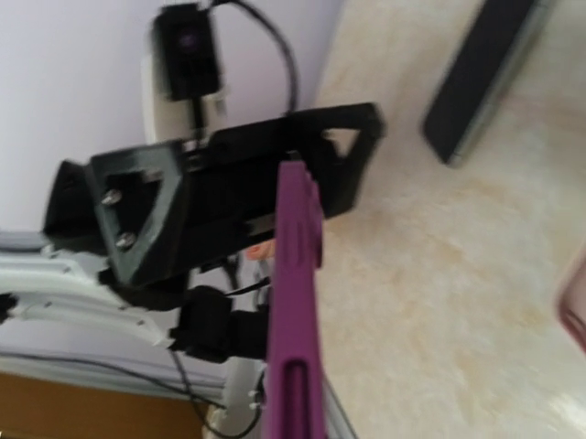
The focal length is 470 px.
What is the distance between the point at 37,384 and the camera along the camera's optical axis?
1.662 m

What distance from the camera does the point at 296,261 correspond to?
8.5cm

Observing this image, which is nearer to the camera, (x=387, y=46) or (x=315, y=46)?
(x=387, y=46)

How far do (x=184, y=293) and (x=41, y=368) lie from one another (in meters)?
0.604

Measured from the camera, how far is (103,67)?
2.224ft

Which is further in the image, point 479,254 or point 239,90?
point 239,90

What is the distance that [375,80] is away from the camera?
0.511 m

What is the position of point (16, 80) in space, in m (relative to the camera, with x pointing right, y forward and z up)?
(-0.425, 0.652, 0.219)

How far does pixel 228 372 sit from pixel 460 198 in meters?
0.668

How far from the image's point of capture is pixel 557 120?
0.812 feet

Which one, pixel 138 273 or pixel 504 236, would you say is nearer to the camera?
pixel 138 273

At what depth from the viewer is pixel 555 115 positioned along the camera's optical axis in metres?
0.249

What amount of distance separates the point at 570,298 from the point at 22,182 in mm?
779

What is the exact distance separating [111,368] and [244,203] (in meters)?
0.692

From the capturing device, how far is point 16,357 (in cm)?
76.4

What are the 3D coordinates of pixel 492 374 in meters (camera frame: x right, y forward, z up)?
(0.122, 0.258, -0.092)

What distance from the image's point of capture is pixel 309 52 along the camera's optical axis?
29.09 inches

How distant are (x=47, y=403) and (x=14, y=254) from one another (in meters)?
1.553

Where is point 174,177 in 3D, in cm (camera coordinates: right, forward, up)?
(-4.2, 16.9, 1.5)

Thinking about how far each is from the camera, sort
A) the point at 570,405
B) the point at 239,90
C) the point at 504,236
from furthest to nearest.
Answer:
1. the point at 239,90
2. the point at 504,236
3. the point at 570,405

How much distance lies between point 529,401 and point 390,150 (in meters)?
0.276

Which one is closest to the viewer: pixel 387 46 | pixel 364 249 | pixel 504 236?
pixel 504 236

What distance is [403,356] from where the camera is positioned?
1.150ft
